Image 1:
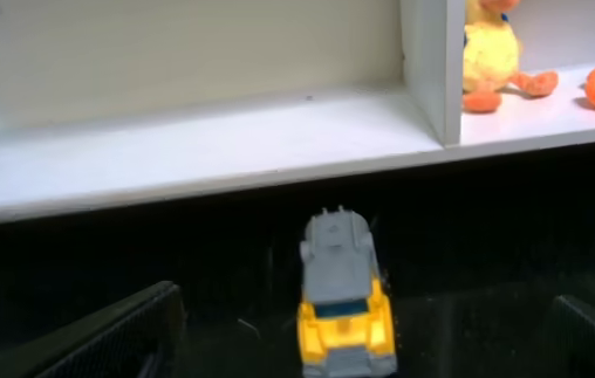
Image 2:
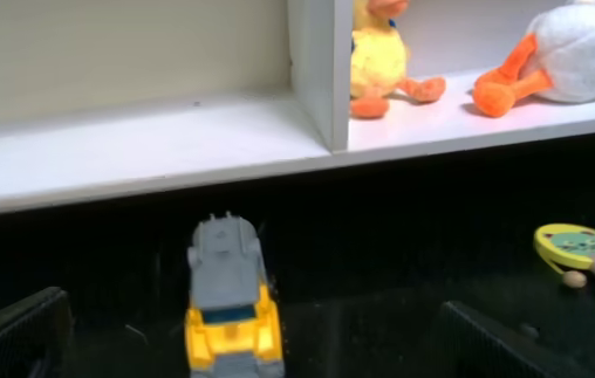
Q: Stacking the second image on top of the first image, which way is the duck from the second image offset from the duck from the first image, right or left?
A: left
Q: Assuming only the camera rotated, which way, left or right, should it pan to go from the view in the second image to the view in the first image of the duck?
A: left
